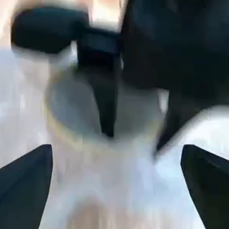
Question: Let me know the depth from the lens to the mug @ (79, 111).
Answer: 303 millimeters.

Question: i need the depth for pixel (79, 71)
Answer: 171 millimeters.

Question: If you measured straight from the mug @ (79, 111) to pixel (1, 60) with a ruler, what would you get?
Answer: 135 millimeters.

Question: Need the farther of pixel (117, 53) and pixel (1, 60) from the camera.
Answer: Pixel (1, 60).

